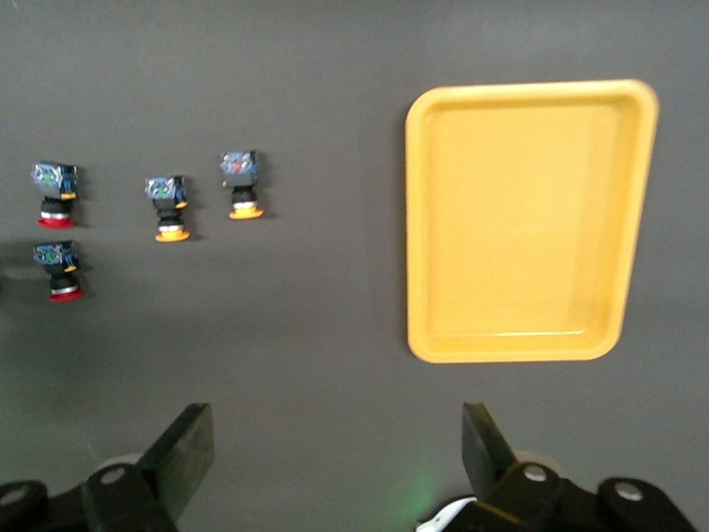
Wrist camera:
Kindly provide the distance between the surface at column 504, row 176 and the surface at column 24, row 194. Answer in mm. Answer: around 600mm
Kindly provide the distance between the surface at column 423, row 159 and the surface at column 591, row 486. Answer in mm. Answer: around 563mm
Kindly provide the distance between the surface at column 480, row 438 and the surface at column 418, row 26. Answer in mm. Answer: around 459mm
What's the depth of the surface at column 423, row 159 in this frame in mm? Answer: around 492mm
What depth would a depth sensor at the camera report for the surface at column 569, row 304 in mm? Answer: around 555mm
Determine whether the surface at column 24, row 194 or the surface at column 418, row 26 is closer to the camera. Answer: the surface at column 418, row 26
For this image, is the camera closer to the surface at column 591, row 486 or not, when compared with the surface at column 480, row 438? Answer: no
